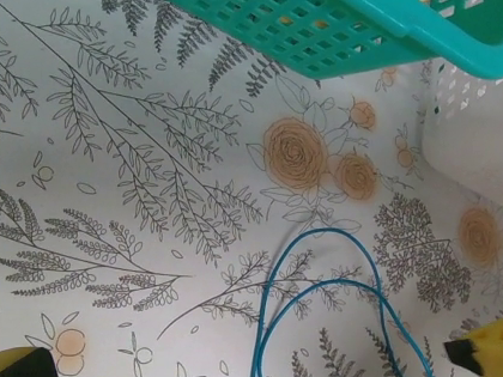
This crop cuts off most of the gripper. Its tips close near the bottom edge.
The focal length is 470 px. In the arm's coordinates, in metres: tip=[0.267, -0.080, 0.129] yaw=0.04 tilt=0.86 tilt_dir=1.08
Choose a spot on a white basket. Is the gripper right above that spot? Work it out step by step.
White basket: pixel (500, 137)
Where the gripper would land: (139, 343)
Offset right in the image ≈ 0.145 m
Offset up in the image ≈ 0.090 m
Image right, in the arm's axes = (cos(yaw), sin(yaw)) = (cos(0.04), sin(0.04)) = (0.999, 0.040)
Image up, in the arm's axes = (-sin(yaw), cos(yaw)) = (-0.040, 0.999)
Move = offset right · image right + offset up · image up = 0.145 · (0.999, 0.040) + 0.090 · (-0.040, 0.999) = (0.141, 0.096) m
Goal = tip + move = (0.267, -0.080) + (0.141, 0.096) = (0.408, 0.016) m
Length of the move = √(0.141² + 0.096²) = 0.171 m
Lined up (within 0.02 m)? 0.171 ≥ 0.02, so no
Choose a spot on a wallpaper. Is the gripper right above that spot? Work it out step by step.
Wallpaper: pixel (105, 166)
Where the gripper would land: (139, 343)
Offset right in the image ≈ -0.019 m
Offset up in the image ≈ 0.073 m
Image right, in the arm's axes = (cos(yaw), sin(yaw)) = (cos(0.04), sin(0.04)) = (0.999, 0.040)
Image up, in the arm's axes = (-sin(yaw), cos(yaw)) = (-0.040, 0.999)
Move = offset right · image right + offset up · image up = -0.019 · (0.999, 0.040) + 0.073 · (-0.040, 0.999) = (-0.022, 0.072) m
Goal = tip + move = (0.267, -0.080) + (-0.022, 0.072) = (0.245, -0.008) m
Length of the move = √((-0.022)² + 0.072²) = 0.075 m
Lined up (within 0.02 m)? 0.075 ≥ 0.02, so no
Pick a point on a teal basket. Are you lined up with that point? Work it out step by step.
Teal basket: pixel (345, 25)
Where the gripper would land: (139, 343)
Offset right in the image ≈ 0.056 m
Offset up in the image ≈ 0.122 m
Image right, in the arm's axes = (cos(yaw), sin(yaw)) = (cos(0.04), sin(0.04)) = (0.999, 0.040)
Image up, in the arm's axes = (-sin(yaw), cos(yaw)) = (-0.040, 0.999)
Move = offset right · image right + offset up · image up = 0.056 · (0.999, 0.040) + 0.122 · (-0.040, 0.999) = (0.051, 0.124) m
Goal = tip + move = (0.267, -0.080) + (0.051, 0.124) = (0.318, 0.044) m
Length of the move = √(0.051² + 0.124²) = 0.134 m
Lined up (within 0.02 m)? 0.134 ≥ 0.02, so no
